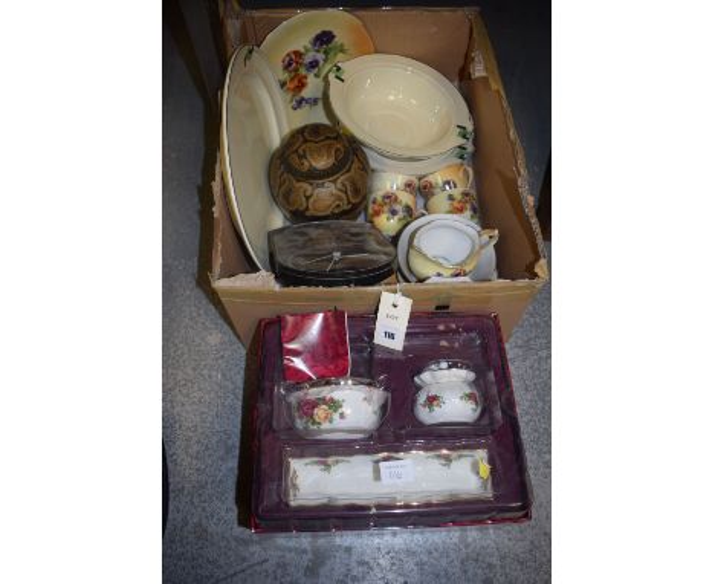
Please report the distance between the lens and the white ceramic bowl at [399, 106]. Answer: Somewhere near 1.41 meters.
